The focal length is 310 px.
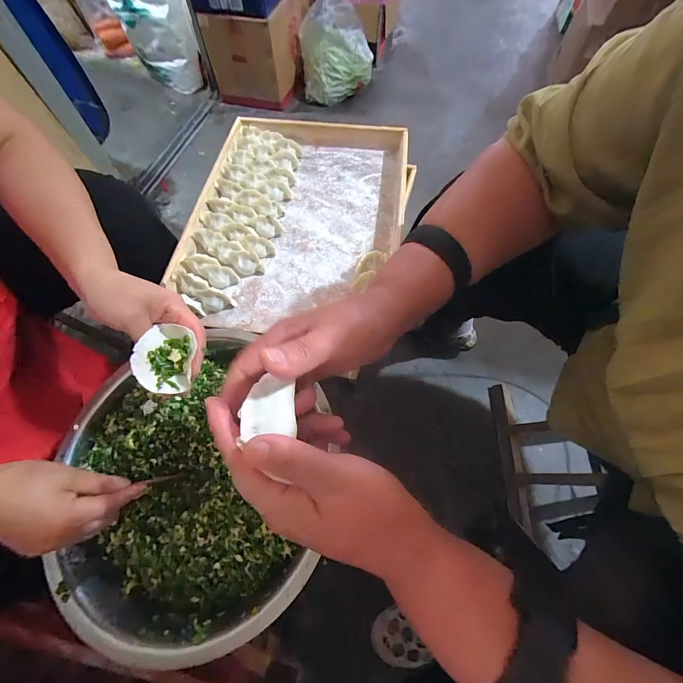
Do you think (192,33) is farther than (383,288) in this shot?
Yes

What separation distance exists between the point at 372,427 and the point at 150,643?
0.556 meters

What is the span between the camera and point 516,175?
0.917ft

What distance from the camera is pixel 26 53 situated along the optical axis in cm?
71.5

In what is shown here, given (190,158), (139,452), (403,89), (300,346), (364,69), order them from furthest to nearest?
(403,89) → (364,69) → (190,158) → (139,452) → (300,346)

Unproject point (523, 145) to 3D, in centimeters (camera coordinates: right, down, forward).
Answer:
(15.5, -16.7, 26.8)

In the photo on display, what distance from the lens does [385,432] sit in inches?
31.10

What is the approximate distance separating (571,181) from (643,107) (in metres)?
0.059

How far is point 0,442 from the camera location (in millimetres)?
431

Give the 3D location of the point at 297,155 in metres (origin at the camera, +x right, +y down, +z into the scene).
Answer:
(-0.089, -0.376, 0.634)

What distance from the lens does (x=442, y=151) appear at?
1.243 metres

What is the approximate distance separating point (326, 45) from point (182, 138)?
2.172ft

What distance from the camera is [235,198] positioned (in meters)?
0.564

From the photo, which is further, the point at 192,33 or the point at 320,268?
the point at 192,33

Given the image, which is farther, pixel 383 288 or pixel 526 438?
pixel 526 438

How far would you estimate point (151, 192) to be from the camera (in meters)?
1.073

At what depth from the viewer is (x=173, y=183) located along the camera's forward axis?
1133mm

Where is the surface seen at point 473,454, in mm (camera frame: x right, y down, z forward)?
(317, 271, 755)

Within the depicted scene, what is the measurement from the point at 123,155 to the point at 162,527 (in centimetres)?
132.4

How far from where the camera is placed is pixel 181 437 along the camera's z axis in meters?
0.414

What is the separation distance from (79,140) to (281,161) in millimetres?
669

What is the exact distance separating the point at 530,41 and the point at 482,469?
205.3cm

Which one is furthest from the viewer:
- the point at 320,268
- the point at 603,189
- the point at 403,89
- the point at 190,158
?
the point at 403,89
